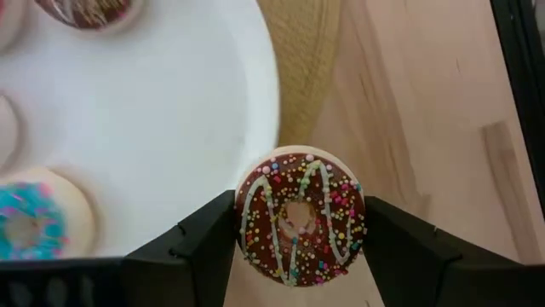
Which way should I jog the tool to line it up with the white plate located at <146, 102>, left or right?
left

How far must the end effector move forward until its tips are level with the blue donut located at <29, 205>?
approx. 0.008 metres

Give the horizontal offset in the image from the fingertips to the blue donut located at <29, 205>.
left: 0.118 metres

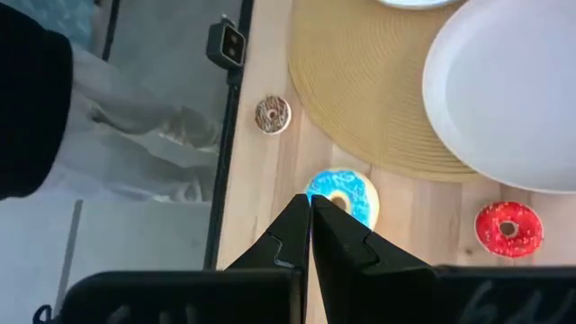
Which way should I jog the tool to line it up with the blue-sprinkled donut, left or right?
right

How far must the end effector move forward until its tips are level with the blue-sprinkled donut?
approx. 0.180 metres

